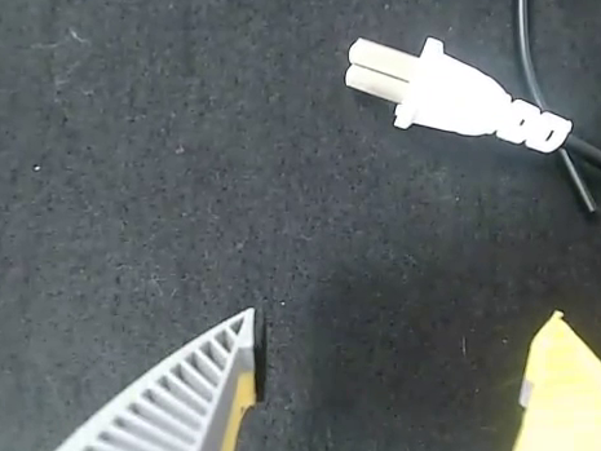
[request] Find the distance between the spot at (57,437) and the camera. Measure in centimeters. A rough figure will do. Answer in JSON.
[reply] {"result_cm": 15}
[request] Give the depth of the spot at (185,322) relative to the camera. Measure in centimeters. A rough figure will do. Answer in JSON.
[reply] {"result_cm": 15}
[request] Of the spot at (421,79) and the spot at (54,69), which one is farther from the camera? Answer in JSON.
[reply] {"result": "spot at (54,69)"}
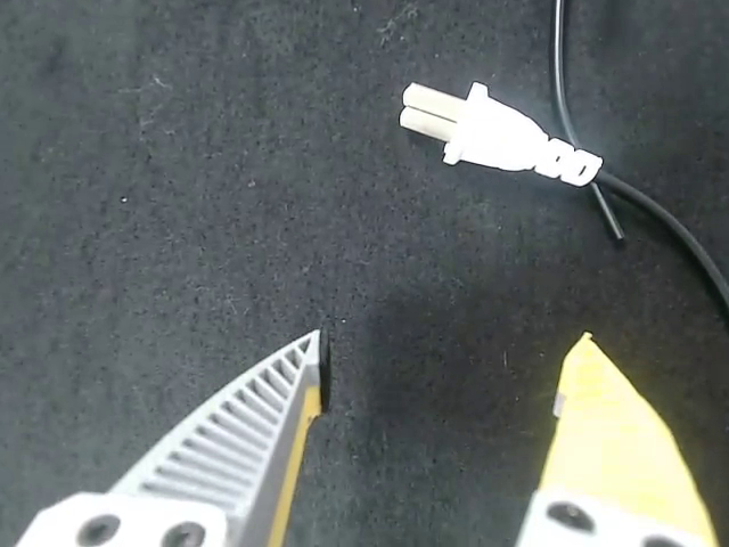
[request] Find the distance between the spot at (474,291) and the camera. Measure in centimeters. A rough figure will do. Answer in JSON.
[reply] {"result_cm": 15}
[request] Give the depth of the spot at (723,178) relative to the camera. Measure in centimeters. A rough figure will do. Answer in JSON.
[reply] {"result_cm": 14}
